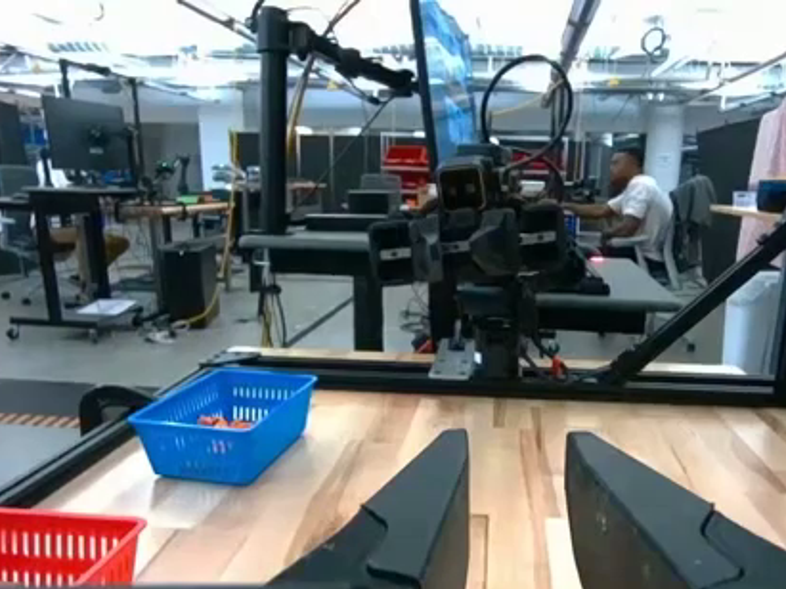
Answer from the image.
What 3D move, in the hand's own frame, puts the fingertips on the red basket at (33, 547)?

Left by 0.268 m, down by 0.182 m and forward by 0.208 m

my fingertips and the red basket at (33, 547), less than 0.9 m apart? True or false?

True

